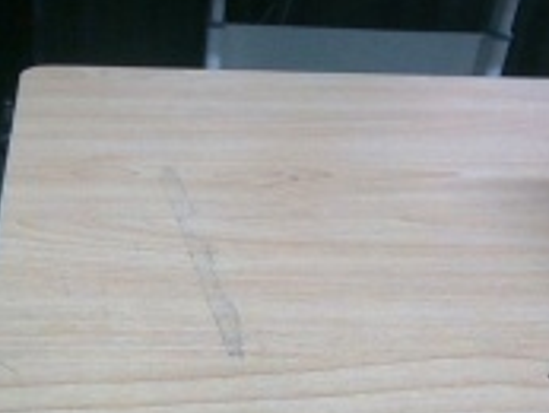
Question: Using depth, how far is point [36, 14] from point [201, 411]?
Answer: They're about 106.9 cm apart.

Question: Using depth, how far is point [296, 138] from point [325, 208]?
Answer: They're about 7.8 cm apart.

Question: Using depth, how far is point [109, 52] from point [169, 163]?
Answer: They're about 102.7 cm apart.

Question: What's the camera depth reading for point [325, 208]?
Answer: I'd estimate 31.6 cm.

